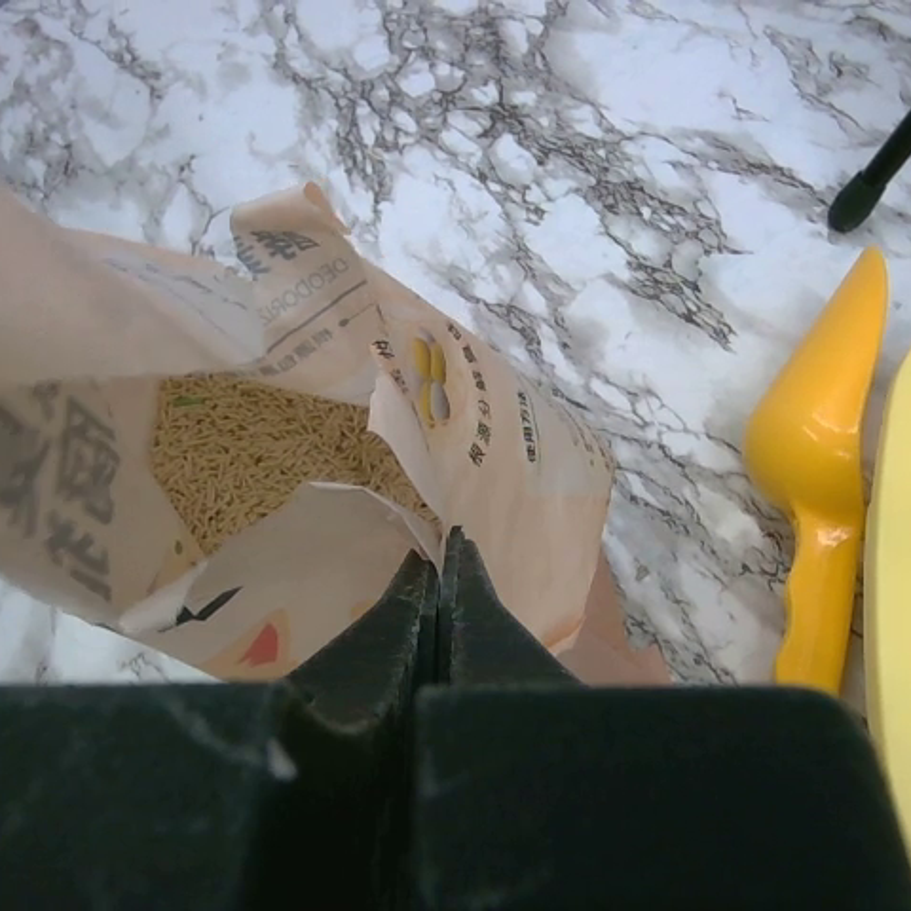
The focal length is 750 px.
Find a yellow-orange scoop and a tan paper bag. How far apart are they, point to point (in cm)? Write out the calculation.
Yellow-orange scoop: at (803, 431), depth ~ 27.7 cm
Tan paper bag: at (82, 532), depth ~ 14.9 cm
Gap in the image plane ~ 20.3 cm
Depth gap = 27.7 - 14.9 = 12.8 cm
Total distance = sqrt(gap in the image plane**2 + depth gap**2) = sqrt(20.3**2 + 12.8**2) = 24.0 cm
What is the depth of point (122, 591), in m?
0.161
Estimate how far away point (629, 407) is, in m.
0.348
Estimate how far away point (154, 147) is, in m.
0.464
